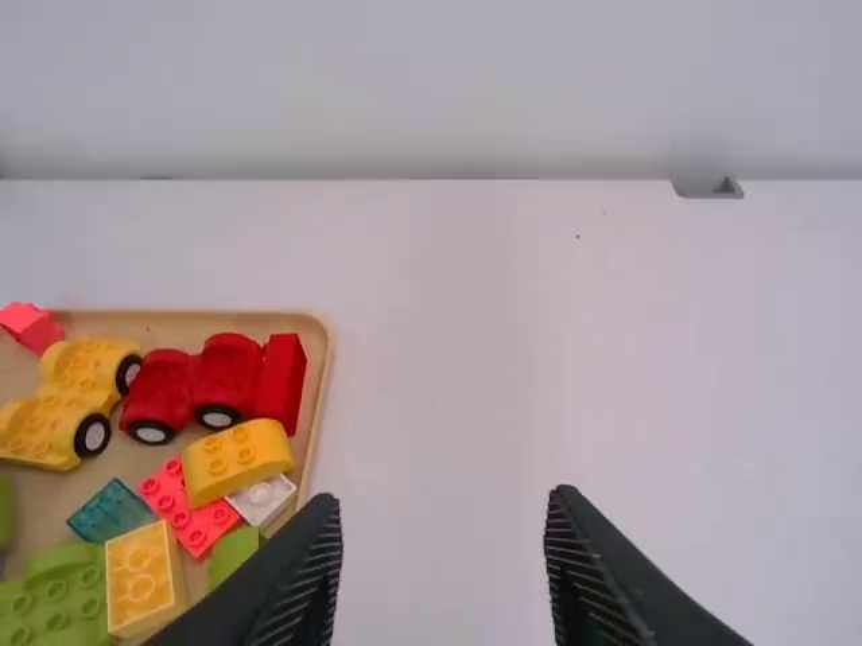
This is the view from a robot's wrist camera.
the white block at (263,499) depth value: 30.9 centimetres
breadth of the arched yellow block at (239,462): 3.5 centimetres
the arched yellow block at (239,462) depth: 30.1 centimetres
